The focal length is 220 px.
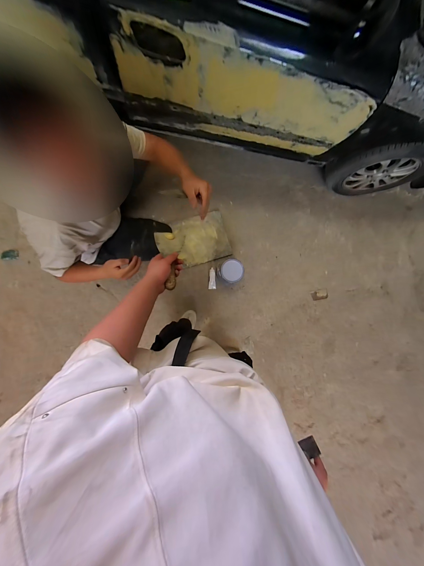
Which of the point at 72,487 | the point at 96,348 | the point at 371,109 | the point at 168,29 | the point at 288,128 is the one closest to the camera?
the point at 72,487

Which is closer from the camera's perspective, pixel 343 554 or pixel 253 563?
pixel 253 563

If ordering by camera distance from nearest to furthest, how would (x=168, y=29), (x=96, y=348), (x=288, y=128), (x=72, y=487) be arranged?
1. (x=72, y=487)
2. (x=96, y=348)
3. (x=168, y=29)
4. (x=288, y=128)

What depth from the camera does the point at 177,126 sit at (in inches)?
48.34

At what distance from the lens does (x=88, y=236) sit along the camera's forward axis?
85.0cm

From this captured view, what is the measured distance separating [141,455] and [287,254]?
5.419ft

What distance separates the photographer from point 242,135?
1206 millimetres

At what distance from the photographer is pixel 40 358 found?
1.394 metres

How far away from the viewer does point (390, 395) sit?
1693 mm

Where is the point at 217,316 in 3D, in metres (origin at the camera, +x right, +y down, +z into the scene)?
(0.042, 0.241, 1.555)

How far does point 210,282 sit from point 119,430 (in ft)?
4.514

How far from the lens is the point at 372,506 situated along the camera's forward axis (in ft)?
5.301

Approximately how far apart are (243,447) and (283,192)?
173.3 centimetres

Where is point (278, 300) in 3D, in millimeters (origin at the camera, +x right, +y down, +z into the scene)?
(502, 135, 1636)

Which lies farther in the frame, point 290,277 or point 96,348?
point 290,277

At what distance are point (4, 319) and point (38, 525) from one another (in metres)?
1.795

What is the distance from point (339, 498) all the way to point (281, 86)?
99.40 inches

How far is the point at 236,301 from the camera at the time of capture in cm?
158.0

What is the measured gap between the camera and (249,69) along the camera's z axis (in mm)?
850

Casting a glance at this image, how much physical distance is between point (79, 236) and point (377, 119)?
140.2 centimetres

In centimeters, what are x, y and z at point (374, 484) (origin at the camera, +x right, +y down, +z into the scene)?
(121.8, 150.7, 163.4)

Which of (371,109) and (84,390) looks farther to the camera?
(371,109)

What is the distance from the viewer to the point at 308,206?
1.789m
